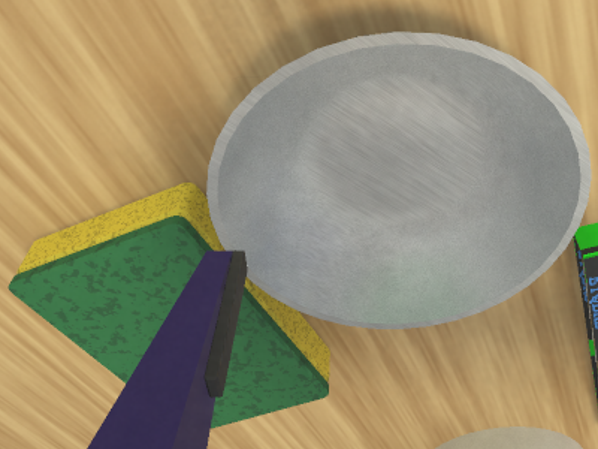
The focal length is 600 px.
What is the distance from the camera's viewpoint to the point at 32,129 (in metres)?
0.207

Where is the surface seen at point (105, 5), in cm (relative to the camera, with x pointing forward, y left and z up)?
(17.6, 5.3, 6.2)

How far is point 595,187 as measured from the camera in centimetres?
20.5

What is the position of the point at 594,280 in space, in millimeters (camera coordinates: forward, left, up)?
(215, -111, -21)

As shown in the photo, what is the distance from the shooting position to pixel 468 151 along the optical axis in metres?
0.194

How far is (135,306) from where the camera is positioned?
226mm

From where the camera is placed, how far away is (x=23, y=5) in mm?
178

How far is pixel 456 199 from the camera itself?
0.682ft

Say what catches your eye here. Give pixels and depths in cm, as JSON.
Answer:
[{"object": "bowl", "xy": [399, 180], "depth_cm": 20.4}, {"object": "sponge", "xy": [136, 286], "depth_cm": 21.8}]

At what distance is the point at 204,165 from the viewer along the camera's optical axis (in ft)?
0.693

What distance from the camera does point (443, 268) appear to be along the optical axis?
21.5 centimetres
